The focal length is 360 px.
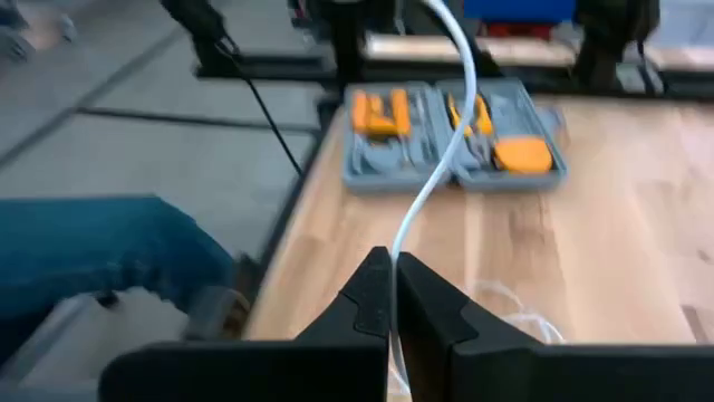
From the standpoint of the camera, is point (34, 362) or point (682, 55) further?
point (34, 362)

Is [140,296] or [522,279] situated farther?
[140,296]

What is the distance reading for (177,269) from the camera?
54.7 centimetres

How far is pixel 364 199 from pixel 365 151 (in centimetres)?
6.5

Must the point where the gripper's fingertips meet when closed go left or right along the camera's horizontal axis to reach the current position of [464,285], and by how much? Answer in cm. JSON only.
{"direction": "right", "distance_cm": 8.6}

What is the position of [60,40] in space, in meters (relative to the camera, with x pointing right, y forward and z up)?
(-2.258, 2.711, 1.229)

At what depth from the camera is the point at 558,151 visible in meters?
0.404

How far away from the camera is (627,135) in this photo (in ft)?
1.497

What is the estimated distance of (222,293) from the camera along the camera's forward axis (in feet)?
0.914

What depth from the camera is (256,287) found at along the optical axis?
341mm

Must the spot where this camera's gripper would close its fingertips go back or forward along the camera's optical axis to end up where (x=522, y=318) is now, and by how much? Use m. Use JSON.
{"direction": "forward", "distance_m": 0.195}

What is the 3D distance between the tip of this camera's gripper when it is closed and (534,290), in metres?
0.265

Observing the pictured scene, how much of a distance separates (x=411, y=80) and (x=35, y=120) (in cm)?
237.0

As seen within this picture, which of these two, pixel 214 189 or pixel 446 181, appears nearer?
pixel 446 181

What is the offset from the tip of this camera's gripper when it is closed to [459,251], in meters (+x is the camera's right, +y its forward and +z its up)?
(0.088, 0.244, -0.029)

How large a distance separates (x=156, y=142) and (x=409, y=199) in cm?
173.9

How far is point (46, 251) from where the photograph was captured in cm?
51.2

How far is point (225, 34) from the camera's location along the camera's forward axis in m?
0.595

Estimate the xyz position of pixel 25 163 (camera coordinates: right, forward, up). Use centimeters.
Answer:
(-160.0, 171.5, 18.8)

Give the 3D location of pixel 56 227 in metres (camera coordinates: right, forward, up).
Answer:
(-0.441, 0.521, -0.035)

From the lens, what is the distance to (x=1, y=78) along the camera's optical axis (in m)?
2.339

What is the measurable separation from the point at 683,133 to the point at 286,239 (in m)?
0.508

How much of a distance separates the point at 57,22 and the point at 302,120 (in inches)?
94.64

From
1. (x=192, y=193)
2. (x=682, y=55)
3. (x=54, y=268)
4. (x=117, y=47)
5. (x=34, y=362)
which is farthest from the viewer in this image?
(x=117, y=47)

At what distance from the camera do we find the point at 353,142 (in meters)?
0.450

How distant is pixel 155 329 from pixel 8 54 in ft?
8.863

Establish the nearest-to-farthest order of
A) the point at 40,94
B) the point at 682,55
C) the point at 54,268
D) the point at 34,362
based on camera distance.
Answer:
1. the point at 54,268
2. the point at 682,55
3. the point at 34,362
4. the point at 40,94
